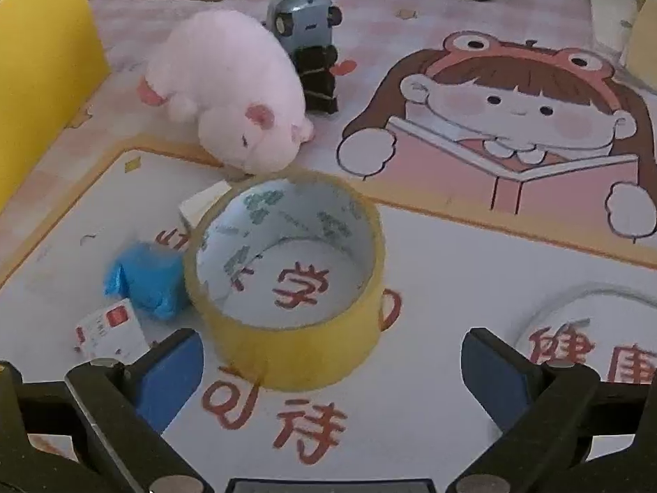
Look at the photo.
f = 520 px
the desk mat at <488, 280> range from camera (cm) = 23.6
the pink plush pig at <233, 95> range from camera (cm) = 26.8
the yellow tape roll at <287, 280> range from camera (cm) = 24.8
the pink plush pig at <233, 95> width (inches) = 2.8
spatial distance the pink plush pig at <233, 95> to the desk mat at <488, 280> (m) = 0.160
